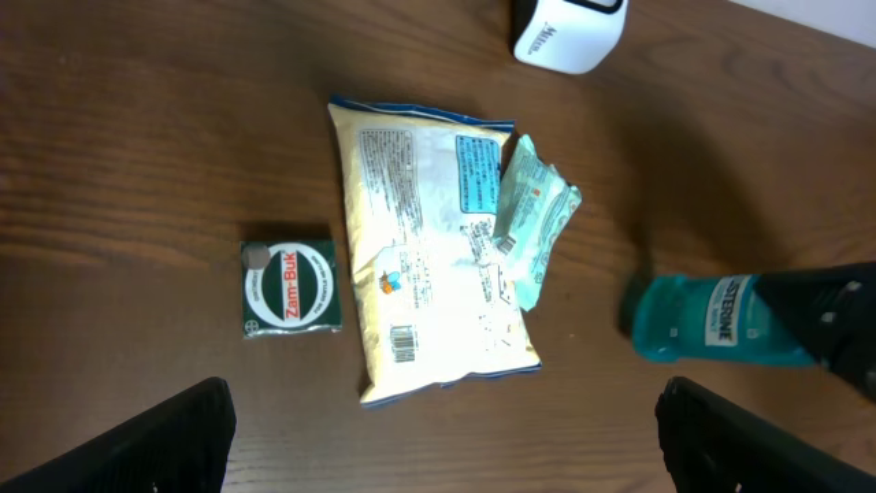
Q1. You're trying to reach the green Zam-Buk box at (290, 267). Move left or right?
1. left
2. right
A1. 1

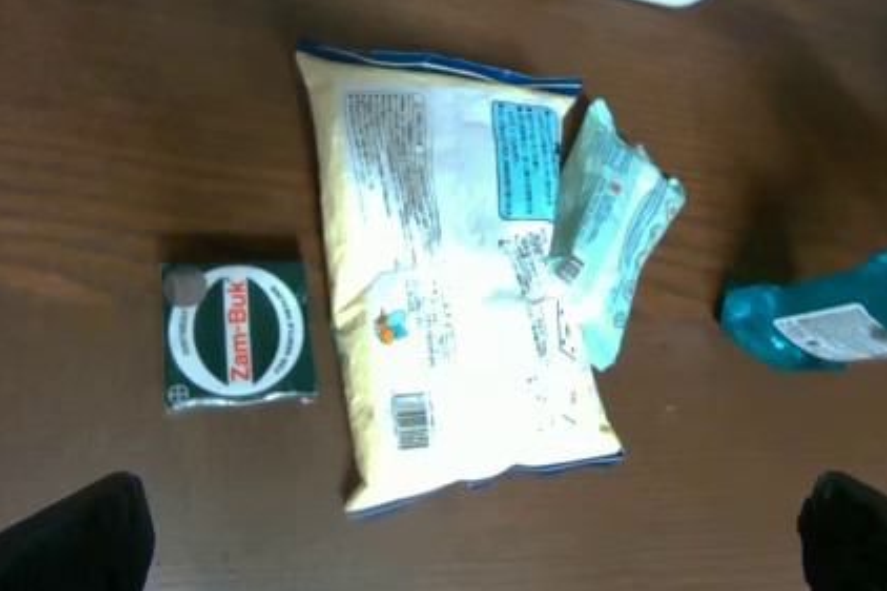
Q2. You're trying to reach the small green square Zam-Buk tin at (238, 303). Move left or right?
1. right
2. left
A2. 2

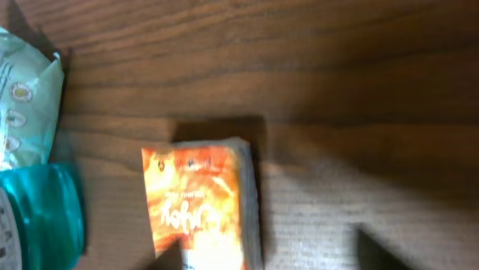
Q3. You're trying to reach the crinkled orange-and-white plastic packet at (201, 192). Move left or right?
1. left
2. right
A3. 1

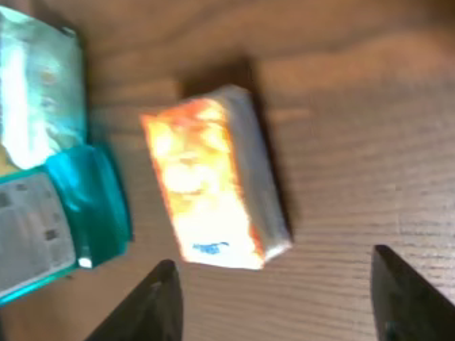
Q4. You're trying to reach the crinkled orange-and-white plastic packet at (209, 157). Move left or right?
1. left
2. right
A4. 1

